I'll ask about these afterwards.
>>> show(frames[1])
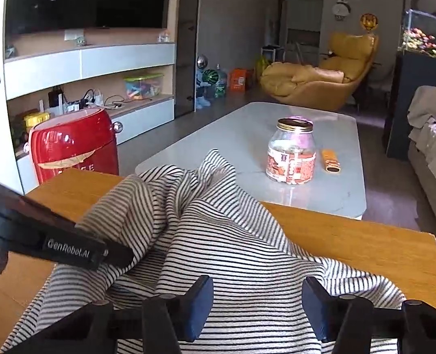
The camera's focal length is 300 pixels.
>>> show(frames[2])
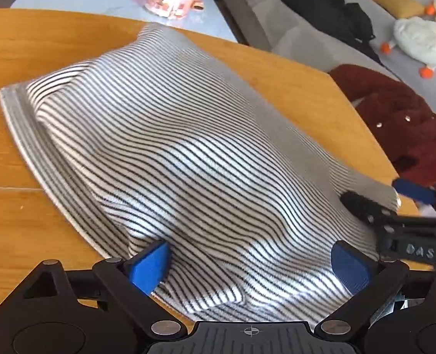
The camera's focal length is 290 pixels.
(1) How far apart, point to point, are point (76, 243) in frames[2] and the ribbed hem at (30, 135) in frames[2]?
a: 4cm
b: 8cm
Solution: b: 8cm
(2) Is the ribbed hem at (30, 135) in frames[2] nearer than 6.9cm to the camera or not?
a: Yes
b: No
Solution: b: No
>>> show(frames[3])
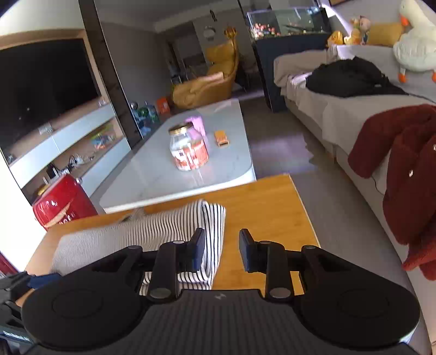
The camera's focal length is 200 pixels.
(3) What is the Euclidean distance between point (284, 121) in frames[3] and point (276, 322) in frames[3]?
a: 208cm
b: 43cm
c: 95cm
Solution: a: 208cm
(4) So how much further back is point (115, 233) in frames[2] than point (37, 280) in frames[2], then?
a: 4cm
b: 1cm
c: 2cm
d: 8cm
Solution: d: 8cm
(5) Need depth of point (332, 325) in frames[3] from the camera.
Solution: 4cm.
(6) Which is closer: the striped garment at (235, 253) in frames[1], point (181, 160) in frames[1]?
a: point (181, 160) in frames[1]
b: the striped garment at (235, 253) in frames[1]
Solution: b: the striped garment at (235, 253) in frames[1]
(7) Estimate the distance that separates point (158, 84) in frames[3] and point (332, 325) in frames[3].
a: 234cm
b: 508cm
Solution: b: 508cm
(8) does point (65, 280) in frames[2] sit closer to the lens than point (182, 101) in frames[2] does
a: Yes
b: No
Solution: a: Yes
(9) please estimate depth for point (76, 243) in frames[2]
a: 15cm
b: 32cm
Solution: a: 15cm
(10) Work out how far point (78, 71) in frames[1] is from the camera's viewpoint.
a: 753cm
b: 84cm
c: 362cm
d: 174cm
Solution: d: 174cm
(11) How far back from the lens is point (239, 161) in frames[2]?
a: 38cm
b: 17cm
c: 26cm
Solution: b: 17cm
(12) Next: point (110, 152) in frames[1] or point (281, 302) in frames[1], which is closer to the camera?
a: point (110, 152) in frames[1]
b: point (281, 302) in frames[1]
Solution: b: point (281, 302) in frames[1]
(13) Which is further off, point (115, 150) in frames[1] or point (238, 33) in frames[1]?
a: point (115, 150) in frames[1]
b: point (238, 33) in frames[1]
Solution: b: point (238, 33) in frames[1]
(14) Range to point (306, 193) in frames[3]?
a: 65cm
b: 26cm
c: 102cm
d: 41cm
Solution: c: 102cm
